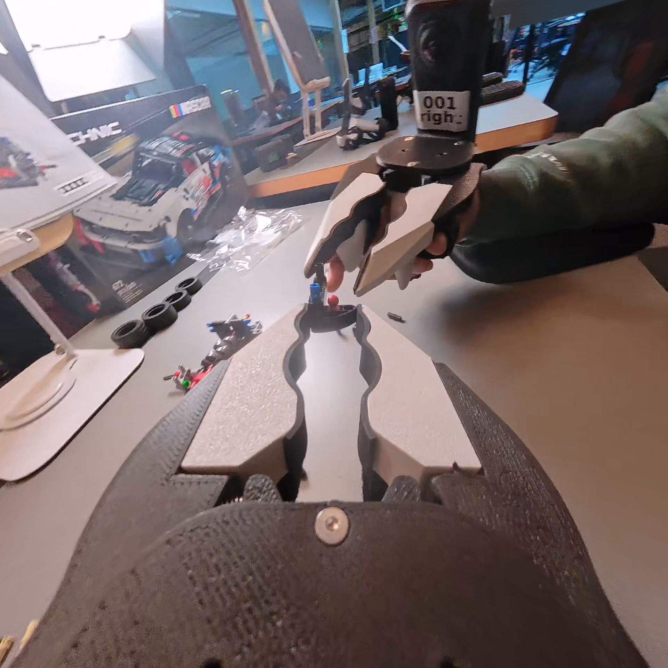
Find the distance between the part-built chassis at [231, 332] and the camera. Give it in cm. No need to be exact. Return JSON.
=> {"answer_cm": 31}
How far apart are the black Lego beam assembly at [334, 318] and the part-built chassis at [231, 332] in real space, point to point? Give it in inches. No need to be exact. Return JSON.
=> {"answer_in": 8}
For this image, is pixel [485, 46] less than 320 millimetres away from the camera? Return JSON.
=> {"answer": true}
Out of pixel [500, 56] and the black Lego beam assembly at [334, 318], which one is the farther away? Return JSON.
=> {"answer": "pixel [500, 56]"}
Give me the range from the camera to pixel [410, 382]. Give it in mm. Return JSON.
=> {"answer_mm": 87}
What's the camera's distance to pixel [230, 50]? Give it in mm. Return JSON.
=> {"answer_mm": 4273}
